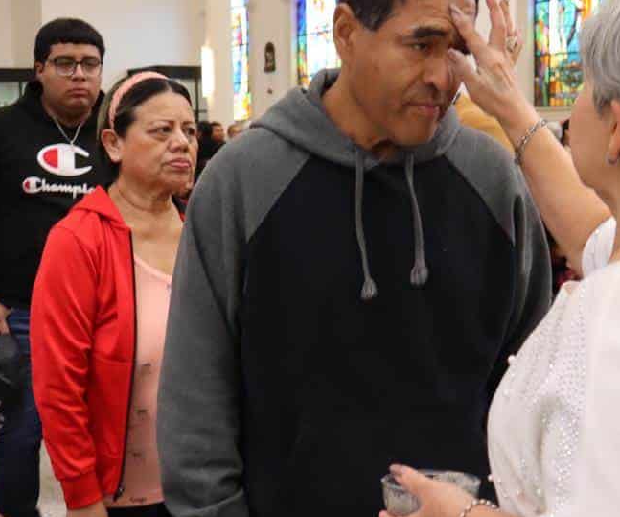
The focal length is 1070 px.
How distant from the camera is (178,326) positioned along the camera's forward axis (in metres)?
1.68

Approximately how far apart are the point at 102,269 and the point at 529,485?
139cm

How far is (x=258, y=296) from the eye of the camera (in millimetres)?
1623

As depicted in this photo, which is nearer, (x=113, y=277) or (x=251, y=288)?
(x=251, y=288)

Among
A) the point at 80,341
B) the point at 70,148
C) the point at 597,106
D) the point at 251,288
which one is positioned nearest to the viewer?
the point at 597,106

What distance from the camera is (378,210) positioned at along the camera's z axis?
1.64m

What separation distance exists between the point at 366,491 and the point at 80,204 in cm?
119

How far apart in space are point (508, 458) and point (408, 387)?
0.37 metres

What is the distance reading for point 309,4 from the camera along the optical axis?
18.7 m

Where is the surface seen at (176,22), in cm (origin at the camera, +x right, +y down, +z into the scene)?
(-251, -442, 2024)

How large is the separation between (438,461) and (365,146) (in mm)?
499

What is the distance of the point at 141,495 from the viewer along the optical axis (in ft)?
7.93

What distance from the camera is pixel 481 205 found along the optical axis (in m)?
1.72

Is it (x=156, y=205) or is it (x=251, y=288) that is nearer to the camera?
(x=251, y=288)

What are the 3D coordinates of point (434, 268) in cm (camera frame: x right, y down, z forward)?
(19, 2, 165)

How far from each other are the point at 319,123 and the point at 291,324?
0.31 m

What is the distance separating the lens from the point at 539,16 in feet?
49.5

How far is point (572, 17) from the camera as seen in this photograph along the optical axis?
48.2ft

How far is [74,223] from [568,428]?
1.58 m

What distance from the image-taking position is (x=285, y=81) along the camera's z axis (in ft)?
61.9

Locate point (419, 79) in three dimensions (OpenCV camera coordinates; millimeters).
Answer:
(157, -259, 1570)

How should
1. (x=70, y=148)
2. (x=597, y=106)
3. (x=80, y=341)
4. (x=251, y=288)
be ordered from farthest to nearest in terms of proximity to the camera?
(x=70, y=148), (x=80, y=341), (x=251, y=288), (x=597, y=106)

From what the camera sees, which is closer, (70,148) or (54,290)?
(54,290)
